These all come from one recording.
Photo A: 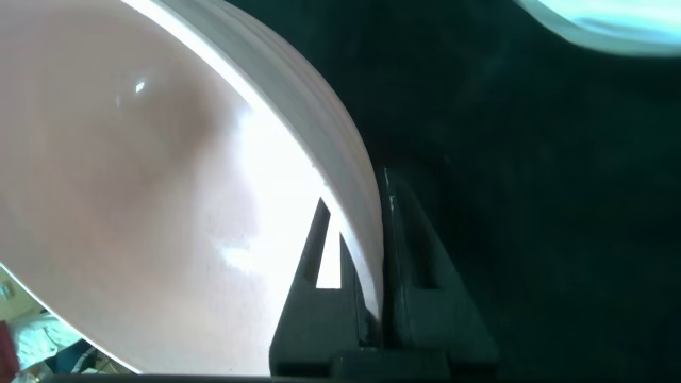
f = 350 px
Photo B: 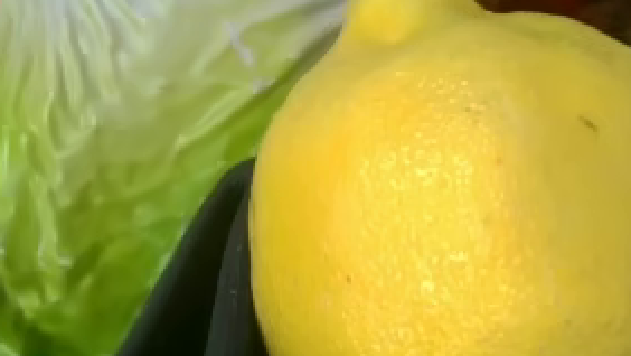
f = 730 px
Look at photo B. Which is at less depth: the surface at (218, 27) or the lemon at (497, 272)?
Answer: lemon at (497, 272)
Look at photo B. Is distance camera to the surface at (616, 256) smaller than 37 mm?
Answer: No
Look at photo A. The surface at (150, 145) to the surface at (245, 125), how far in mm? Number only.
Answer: 49
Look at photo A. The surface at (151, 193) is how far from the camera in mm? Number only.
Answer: 173
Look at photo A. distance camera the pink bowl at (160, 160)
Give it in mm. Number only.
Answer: 171
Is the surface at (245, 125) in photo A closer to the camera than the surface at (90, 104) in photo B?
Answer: No
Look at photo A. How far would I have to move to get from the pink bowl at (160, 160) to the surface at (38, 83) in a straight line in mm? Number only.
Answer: 54
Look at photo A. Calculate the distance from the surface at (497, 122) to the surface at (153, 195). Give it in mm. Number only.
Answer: 164
